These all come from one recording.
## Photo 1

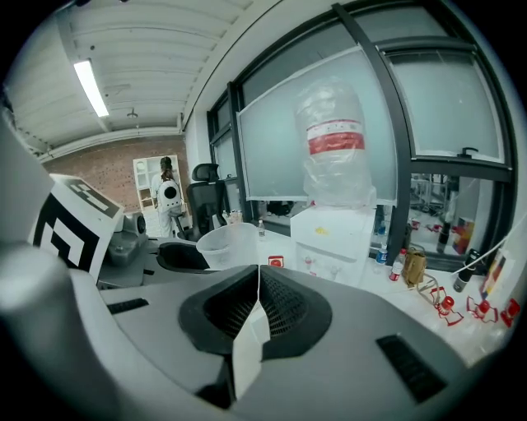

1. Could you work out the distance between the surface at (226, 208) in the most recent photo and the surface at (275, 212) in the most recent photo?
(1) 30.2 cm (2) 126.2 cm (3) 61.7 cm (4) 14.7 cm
(2)
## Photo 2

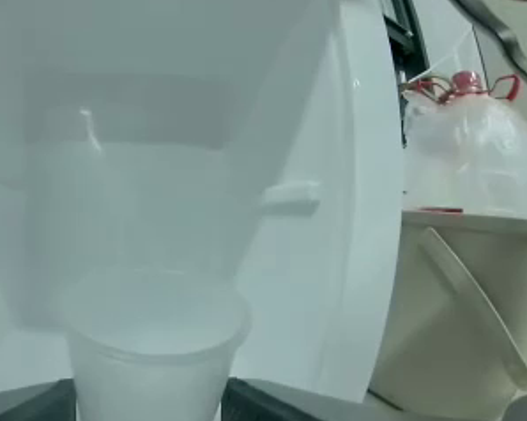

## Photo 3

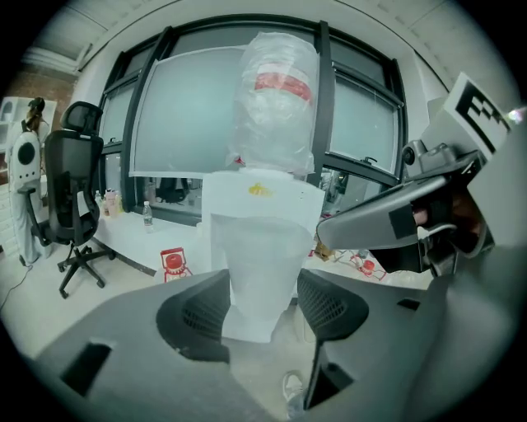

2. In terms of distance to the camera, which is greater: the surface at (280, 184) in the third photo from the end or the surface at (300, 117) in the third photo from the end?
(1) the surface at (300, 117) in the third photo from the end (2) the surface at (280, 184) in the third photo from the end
(2)
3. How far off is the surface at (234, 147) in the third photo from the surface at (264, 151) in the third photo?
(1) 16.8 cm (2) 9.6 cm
(2)
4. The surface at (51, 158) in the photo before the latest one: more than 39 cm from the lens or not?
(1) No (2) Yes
(1)
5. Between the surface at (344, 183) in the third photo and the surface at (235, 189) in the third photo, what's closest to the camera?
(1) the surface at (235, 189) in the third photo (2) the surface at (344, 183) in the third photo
(1)
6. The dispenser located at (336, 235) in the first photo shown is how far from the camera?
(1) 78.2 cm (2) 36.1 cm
(2)
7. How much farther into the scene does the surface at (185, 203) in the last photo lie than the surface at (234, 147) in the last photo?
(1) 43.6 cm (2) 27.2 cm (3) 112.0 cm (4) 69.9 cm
(4)
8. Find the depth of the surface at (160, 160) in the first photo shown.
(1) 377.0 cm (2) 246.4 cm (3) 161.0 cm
(3)
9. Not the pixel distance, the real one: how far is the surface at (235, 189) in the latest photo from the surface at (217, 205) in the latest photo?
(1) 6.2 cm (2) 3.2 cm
(1)
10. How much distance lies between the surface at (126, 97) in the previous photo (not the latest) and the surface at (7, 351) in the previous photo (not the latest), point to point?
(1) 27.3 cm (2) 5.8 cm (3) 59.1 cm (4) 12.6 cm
(1)
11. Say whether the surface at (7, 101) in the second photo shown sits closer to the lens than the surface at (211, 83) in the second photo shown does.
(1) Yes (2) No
(1)
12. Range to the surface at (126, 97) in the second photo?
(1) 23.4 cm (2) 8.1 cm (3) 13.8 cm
(1)
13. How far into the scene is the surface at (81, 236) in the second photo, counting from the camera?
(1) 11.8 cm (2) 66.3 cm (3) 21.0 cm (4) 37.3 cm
(3)
